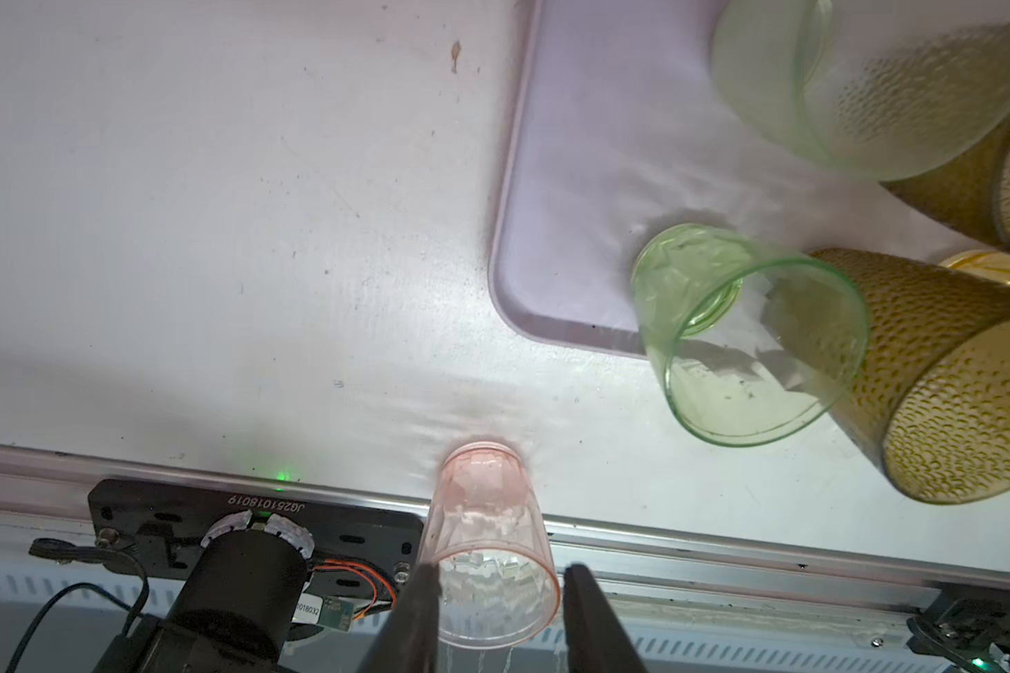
Give me the depth of the small pink translucent tumbler at (485, 535). (in mm) -> approx. 212 millimetres
Measure the width of the small pink translucent tumbler at (485, 535) from the image. (in mm) -> approx. 59 millimetres
Estimate the distance between the camera and the pale lilac tray at (632, 151). (in mm) -> approx. 208 millimetres
